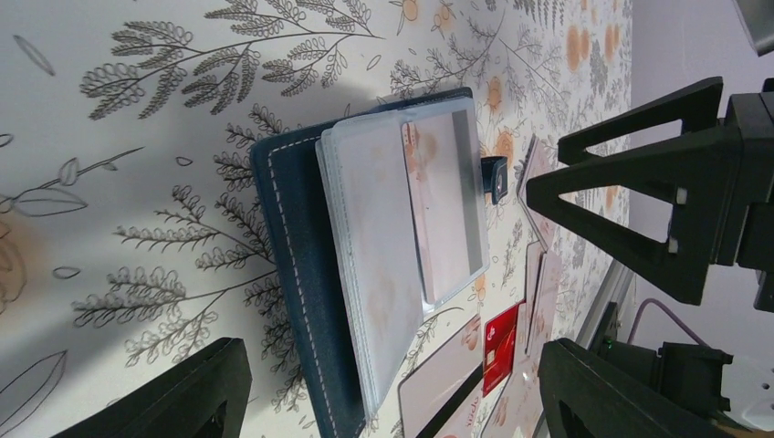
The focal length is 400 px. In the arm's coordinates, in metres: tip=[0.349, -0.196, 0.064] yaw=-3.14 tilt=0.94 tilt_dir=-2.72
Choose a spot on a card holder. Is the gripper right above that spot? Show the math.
Card holder: pixel (283, 157)
Going straight down, the gripper lands at: (323, 334)
Gap right in the picture ≈ -0.011 m
Gap up in the picture ≈ 0.049 m
Picture right, in the arm's axes = (cos(yaw), sin(yaw)) = (cos(-3.14), sin(-3.14)) = (-1.000, -0.002)
Picture up, in the arm's axes = (-sin(yaw), cos(yaw)) = (0.002, -1.000)
Move = gap right × picture right + gap up × picture up = -0.011 × (-1.000, -0.002) + 0.049 × (0.002, -1.000) = (0.011, -0.049) m
Target = tip + move = (0.349, -0.196) + (0.011, -0.049) = (0.360, -0.245) m
Length of the move = √(0.011² + (-0.049)²) = 0.050 m
Lined up (within 0.02 m)? 0.050 ≥ 0.02, so no
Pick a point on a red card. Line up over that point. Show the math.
Red card: pixel (501, 328)
Going straight down, the gripper lands at: (323, 334)
Gap right in the picture ≈ 0.192 m
Gap up in the picture ≈ -0.065 m
Picture right, in the arm's axes = (cos(yaw), sin(yaw)) = (cos(-3.14), sin(-3.14)) = (-1.000, -0.002)
Picture up, in the arm's axes = (-sin(yaw), cos(yaw)) = (0.002, -1.000)
Move = gap right × picture right + gap up × picture up = 0.192 × (-1.000, -0.002) + (-0.065) × (0.002, -1.000) = (-0.192, 0.065) m
Target = tip + move = (0.349, -0.196) + (-0.192, 0.065) = (0.157, -0.131) m
Length of the move = √((-0.192)² + 0.065²) = 0.203 m
Lined up already (within 0.02 m)? 0.203 ≥ 0.02, so no
